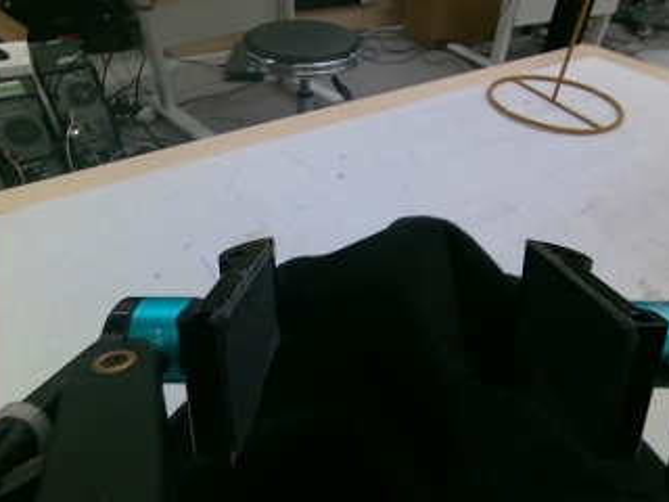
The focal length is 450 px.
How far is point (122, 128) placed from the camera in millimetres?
1742

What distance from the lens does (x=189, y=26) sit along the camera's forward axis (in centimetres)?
165.4

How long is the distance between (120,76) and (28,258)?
204.9 cm

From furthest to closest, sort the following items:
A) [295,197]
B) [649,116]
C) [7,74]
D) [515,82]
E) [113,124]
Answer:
1. [113,124]
2. [7,74]
3. [515,82]
4. [649,116]
5. [295,197]

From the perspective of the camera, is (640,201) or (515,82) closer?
(640,201)

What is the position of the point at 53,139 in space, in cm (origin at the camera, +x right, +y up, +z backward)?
(-78.0, 31.1, -128.1)

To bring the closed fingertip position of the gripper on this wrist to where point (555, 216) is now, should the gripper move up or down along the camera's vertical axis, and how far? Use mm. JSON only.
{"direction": "up", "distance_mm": 35}

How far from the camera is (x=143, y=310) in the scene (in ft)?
0.275

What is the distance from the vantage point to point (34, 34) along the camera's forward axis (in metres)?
2.125

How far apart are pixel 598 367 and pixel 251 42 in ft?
3.966

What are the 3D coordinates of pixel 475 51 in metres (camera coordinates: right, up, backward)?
(0.778, 1.098, -2.443)

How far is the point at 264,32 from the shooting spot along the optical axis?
119.1cm

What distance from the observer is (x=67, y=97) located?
1370 millimetres

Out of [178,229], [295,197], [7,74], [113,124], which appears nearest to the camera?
[178,229]

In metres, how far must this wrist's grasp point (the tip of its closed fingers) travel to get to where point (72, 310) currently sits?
0.256

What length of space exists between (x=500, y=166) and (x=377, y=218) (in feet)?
0.490

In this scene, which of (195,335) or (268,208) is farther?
(268,208)

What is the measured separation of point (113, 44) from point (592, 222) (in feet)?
8.305

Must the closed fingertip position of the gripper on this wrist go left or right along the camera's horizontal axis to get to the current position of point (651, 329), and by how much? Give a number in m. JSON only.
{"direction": "right", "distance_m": 0.032}

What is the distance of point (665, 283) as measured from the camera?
12.27 inches

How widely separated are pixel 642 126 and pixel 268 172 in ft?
1.399

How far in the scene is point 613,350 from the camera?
7.0 cm

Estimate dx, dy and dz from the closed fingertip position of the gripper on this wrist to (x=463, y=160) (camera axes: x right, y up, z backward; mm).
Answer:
(110, 95, -322)

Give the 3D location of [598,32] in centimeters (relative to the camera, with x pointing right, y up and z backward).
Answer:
(153.0, 126.3, -252.6)

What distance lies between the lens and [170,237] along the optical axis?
0.345 m

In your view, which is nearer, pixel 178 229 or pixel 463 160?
pixel 178 229

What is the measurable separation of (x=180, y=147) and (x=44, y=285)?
0.217 metres
